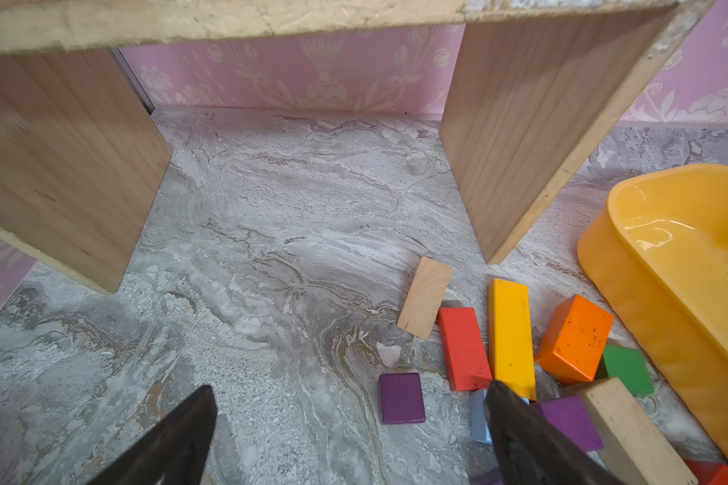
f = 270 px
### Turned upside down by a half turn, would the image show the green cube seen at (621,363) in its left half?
Yes.

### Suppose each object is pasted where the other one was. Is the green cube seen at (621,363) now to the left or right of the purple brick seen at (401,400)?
Left.

